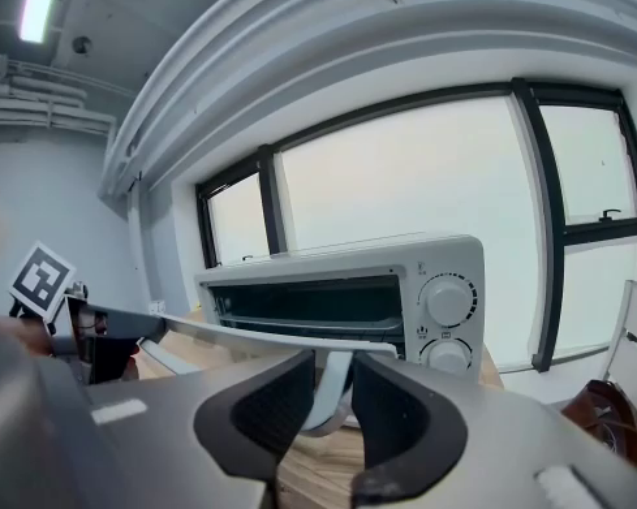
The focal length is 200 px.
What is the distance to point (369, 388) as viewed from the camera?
0.276 ft

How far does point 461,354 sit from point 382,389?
0.130m

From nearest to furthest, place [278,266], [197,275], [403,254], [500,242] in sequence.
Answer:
[403,254]
[278,266]
[197,275]
[500,242]

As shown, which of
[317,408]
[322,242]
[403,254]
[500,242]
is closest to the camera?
[317,408]

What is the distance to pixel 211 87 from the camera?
0.857 m

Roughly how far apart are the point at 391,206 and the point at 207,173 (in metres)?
1.578

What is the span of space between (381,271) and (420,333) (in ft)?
0.241

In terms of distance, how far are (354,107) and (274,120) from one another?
1.587 feet

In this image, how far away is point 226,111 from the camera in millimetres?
1113

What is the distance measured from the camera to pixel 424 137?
900 millimetres

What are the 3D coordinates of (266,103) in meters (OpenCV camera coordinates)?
(-0.318, -0.880, 0.975)

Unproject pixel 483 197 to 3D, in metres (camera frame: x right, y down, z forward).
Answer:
(0.854, -0.303, 0.802)

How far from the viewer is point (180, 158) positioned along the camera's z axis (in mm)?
1439

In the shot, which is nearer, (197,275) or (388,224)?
(197,275)

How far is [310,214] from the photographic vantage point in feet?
4.270

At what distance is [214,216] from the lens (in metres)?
1.767

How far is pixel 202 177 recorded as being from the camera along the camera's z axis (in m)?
1.647

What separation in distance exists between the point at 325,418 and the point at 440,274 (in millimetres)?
143

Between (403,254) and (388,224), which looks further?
(388,224)

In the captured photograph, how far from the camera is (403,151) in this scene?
967 mm

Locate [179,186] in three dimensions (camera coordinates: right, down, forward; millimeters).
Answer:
(-1320, -632, 1613)

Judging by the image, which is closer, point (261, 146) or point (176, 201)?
point (261, 146)

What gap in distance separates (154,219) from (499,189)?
2.903 meters
